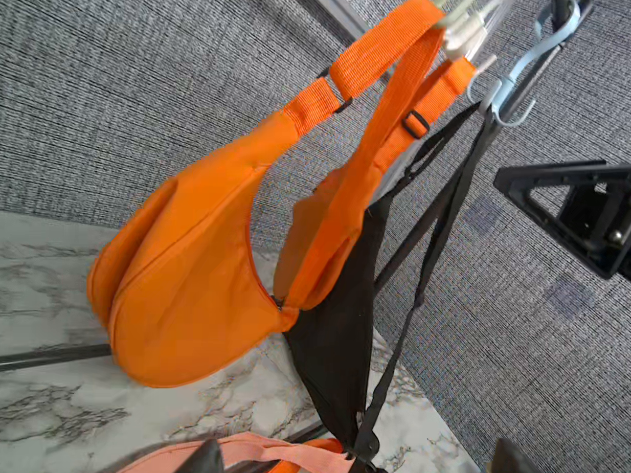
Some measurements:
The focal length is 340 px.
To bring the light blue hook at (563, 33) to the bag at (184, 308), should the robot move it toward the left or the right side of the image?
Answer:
left
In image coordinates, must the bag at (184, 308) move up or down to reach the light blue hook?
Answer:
up
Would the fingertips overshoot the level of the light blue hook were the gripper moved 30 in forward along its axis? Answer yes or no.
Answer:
yes
